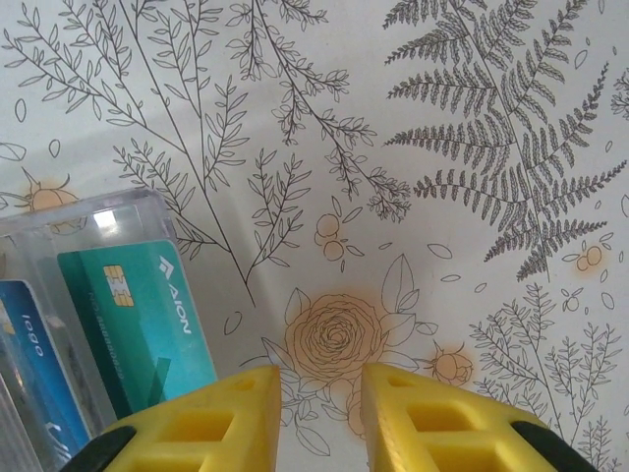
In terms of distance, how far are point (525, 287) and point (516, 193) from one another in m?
0.043

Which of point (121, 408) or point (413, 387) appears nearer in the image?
point (413, 387)

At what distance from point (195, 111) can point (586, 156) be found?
0.165 metres

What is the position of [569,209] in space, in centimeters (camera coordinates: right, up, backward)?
(11.3, 1.1, -17.0)

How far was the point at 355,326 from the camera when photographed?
0.163m

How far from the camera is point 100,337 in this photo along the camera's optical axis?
10.4cm

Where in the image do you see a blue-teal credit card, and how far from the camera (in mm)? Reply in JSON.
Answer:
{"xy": [133, 324], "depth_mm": 96}

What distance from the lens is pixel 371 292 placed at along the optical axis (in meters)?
0.161

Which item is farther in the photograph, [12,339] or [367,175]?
[367,175]

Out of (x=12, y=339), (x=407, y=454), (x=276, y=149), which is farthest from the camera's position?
(x=276, y=149)

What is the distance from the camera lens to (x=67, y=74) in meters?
0.130

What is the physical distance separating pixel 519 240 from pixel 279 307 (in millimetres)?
109

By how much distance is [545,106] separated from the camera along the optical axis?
160mm

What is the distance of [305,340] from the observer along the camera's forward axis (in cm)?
16.0

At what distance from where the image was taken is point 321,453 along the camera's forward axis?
170 millimetres

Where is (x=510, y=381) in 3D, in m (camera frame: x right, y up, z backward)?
(0.091, -0.069, -0.180)

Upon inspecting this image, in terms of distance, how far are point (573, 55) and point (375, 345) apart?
0.148 meters

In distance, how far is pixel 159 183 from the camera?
14.1 cm
